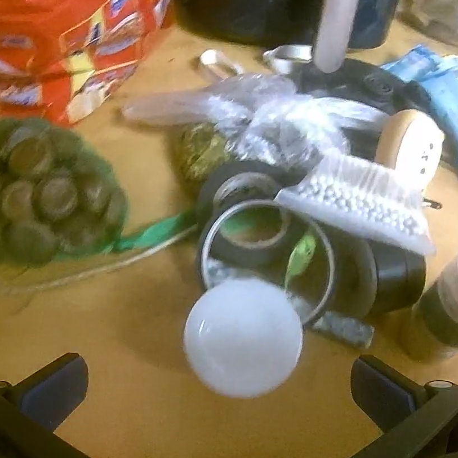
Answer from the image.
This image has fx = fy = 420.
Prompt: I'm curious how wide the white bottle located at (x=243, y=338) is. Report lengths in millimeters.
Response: Around 52 millimeters.

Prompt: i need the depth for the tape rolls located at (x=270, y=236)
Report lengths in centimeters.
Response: Around 26 centimeters.

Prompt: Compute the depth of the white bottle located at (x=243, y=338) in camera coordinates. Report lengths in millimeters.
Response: Around 177 millimeters.

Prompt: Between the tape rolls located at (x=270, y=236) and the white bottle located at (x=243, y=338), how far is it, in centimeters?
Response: Around 10 centimeters.

